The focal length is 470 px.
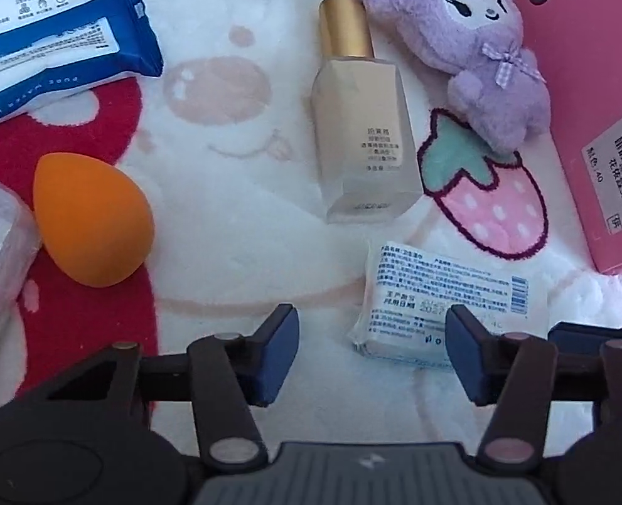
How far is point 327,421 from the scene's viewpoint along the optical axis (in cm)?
16.4

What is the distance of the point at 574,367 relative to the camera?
0.084 m

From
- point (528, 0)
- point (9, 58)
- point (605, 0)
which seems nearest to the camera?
point (9, 58)

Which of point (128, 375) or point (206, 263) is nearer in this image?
point (128, 375)

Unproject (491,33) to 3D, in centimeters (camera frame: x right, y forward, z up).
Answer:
(8.5, 19.4, 10.4)

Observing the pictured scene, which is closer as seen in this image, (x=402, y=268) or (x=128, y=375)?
(x=128, y=375)

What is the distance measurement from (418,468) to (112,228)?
121 millimetres

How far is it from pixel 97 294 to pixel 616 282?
0.809ft

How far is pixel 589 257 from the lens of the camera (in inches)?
8.45

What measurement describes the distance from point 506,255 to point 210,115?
0.147 metres

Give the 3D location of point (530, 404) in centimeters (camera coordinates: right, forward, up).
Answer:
(3.5, 6.9, -2.6)

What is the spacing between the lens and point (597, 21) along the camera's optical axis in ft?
0.605

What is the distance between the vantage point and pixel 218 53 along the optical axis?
0.198 meters

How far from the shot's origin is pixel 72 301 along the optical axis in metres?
0.153

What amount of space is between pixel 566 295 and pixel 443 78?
0.419 feet

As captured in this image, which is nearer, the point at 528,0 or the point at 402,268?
the point at 402,268

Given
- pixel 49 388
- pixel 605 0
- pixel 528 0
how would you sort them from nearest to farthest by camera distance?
pixel 49 388 < pixel 605 0 < pixel 528 0

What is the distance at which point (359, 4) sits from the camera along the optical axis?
0.202 meters

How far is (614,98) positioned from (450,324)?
150mm

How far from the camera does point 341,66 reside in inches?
7.17

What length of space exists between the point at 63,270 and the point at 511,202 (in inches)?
7.70

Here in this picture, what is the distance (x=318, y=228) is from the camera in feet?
0.617

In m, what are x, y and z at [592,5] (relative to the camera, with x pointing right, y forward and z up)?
(0.143, 0.185, 0.126)
